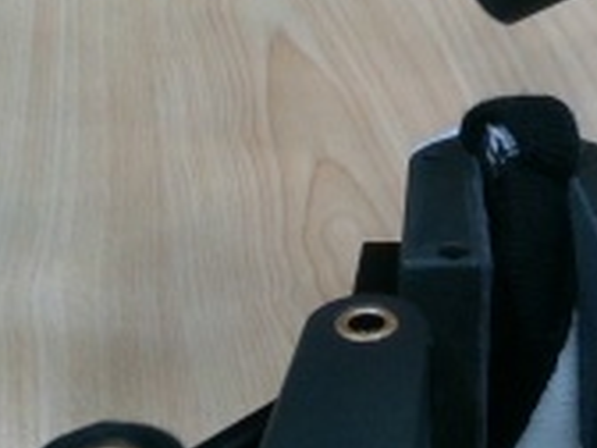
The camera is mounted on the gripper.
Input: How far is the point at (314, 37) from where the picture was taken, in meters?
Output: Approximately 0.256 m.
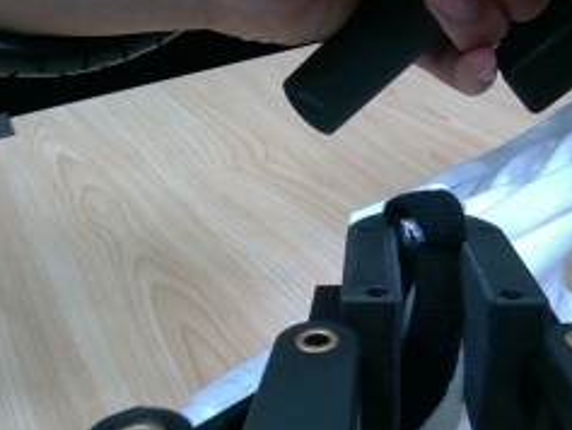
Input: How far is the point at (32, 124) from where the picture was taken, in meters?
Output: Approximately 0.492 m.
